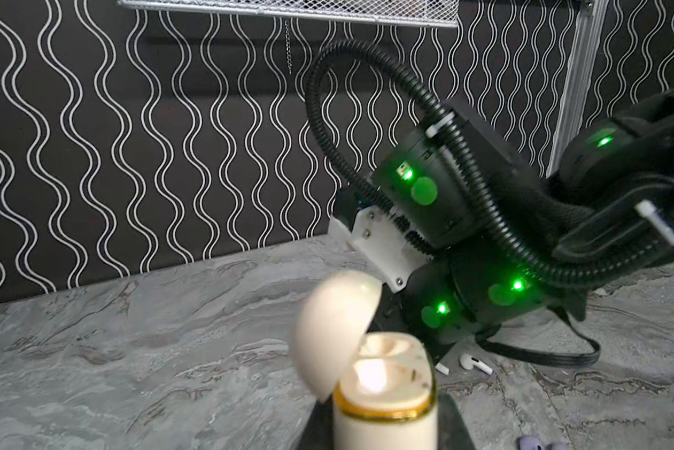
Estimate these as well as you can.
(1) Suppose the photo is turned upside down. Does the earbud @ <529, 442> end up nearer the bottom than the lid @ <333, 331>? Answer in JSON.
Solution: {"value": "no"}
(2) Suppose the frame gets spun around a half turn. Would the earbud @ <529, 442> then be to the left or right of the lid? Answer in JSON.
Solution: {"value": "left"}
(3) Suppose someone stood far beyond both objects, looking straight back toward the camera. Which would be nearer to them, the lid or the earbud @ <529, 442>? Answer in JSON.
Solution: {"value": "the earbud"}
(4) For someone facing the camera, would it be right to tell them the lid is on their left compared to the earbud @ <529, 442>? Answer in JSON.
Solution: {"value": "no"}
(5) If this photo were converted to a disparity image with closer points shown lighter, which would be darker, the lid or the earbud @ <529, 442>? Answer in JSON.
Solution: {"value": "the earbud"}
